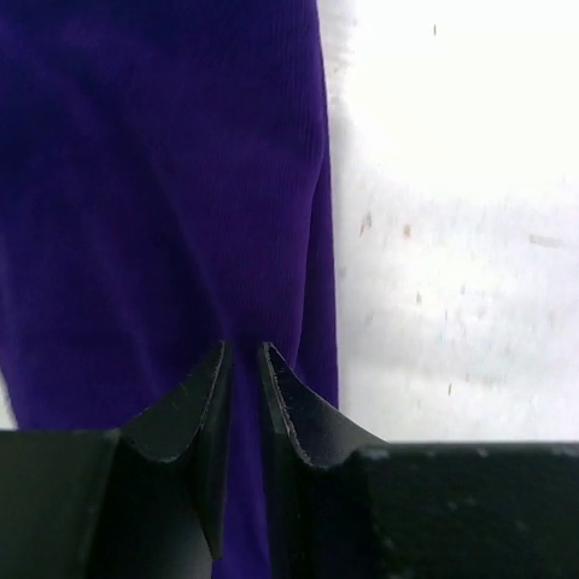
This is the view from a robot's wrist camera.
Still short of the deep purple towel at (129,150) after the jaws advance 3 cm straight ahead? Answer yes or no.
Yes

